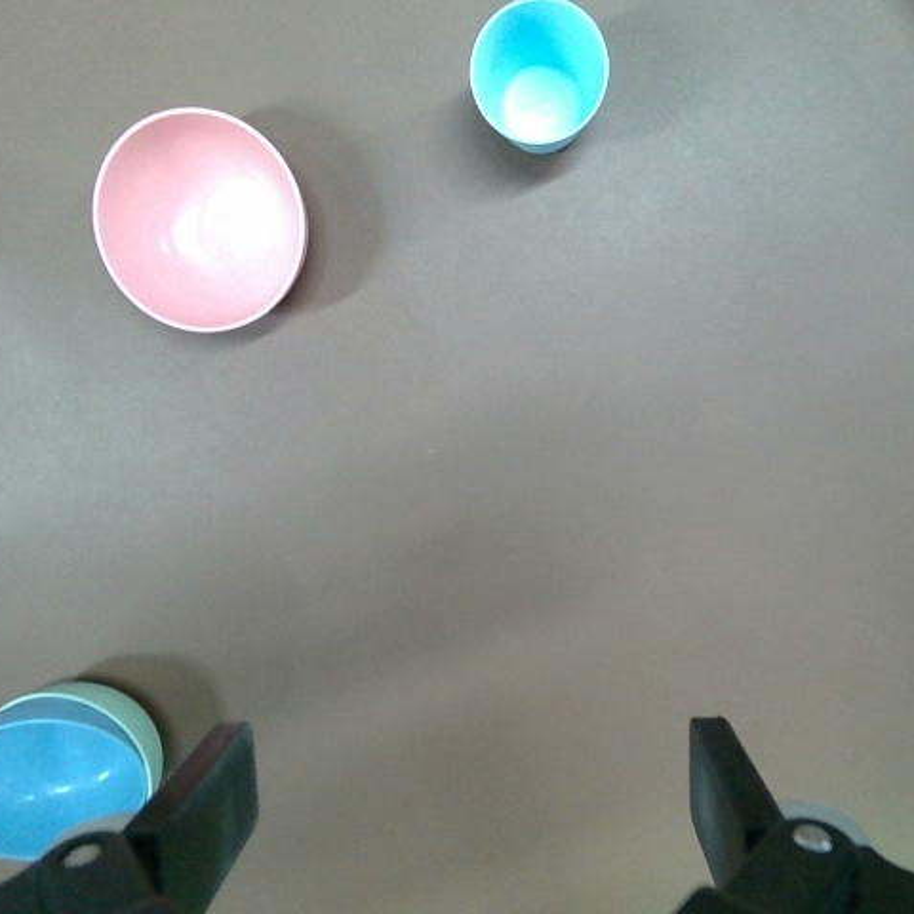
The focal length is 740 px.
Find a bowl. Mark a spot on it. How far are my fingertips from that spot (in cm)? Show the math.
Where the fingertips would meet: pixel (476, 728), depth ~ 16.4 cm
Bowl: pixel (200, 223), depth ~ 49.4 cm
Forward = object depth - fingertip depth = 49.4 - 16.4 = 33.0 cm
Right of the fingertips ~ -20.8 cm
Down from the fingertips ~ -21.9 cm
Distance = sqrt(forward**2 + right**2 + down**2) = sqrt(33.0**2 + (-20.8)**2 + (-21.9)**2) = 44.7 cm
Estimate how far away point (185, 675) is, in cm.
58.4
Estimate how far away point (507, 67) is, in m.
0.460
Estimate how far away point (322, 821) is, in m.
0.606
